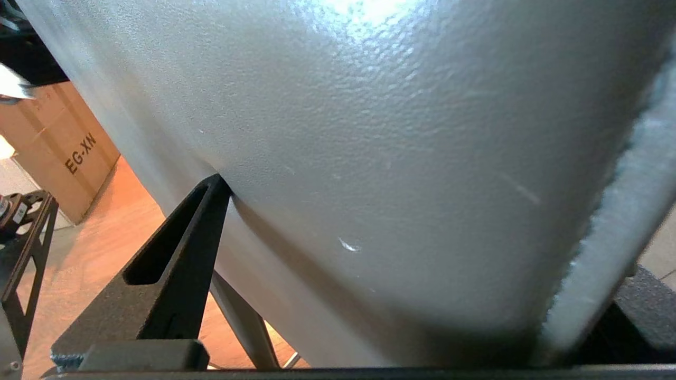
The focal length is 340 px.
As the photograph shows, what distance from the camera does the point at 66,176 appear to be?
1212 millimetres

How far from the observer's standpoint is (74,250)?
112.2 centimetres

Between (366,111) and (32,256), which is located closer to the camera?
(366,111)

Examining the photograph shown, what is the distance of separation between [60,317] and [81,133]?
753 mm

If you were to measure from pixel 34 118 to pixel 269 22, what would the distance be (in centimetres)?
148.2

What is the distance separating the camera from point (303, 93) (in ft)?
0.23

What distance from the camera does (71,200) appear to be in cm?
121.1

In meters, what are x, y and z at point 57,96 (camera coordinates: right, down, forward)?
(-1.063, -0.364, 1.241)

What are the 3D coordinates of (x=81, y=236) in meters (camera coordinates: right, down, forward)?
(-0.919, 0.148, 1.174)

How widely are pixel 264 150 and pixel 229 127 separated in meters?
0.02

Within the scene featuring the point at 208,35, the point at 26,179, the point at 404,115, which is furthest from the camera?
the point at 26,179

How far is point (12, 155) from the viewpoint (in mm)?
1018

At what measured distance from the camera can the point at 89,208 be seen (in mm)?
1290

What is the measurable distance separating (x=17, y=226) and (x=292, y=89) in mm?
580

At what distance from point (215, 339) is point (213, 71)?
0.89m

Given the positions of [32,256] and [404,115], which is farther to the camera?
[32,256]

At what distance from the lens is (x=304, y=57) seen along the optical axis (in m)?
0.06

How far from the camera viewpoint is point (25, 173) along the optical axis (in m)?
1.05

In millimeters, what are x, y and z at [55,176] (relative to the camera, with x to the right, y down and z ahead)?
(-1001, -63, 1163)

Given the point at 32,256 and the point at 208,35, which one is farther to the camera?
the point at 32,256

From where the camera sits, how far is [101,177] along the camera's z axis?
1398 millimetres

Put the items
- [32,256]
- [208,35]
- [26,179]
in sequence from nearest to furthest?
[208,35]
[32,256]
[26,179]
